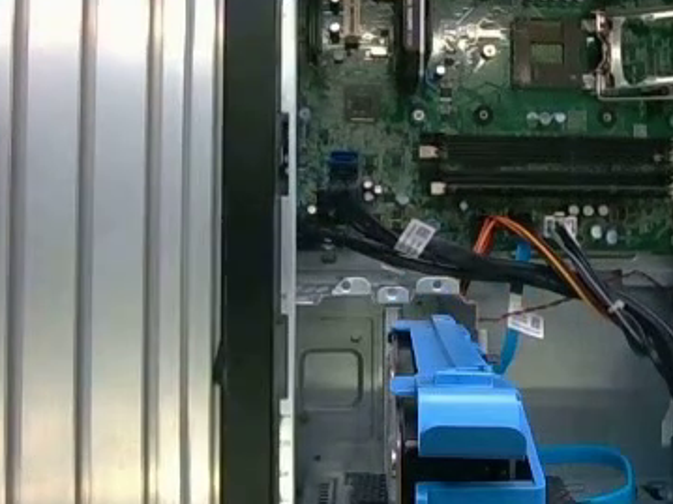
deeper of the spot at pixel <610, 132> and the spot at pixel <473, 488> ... The spot at pixel <610, 132>
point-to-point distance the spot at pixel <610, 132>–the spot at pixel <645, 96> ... 2.9 cm
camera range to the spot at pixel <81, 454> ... 45.7 cm
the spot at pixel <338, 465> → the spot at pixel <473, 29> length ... 27.2 cm
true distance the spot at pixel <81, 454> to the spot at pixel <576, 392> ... 29.9 cm
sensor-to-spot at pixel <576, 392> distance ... 44.9 cm
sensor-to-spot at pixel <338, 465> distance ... 44.6 cm
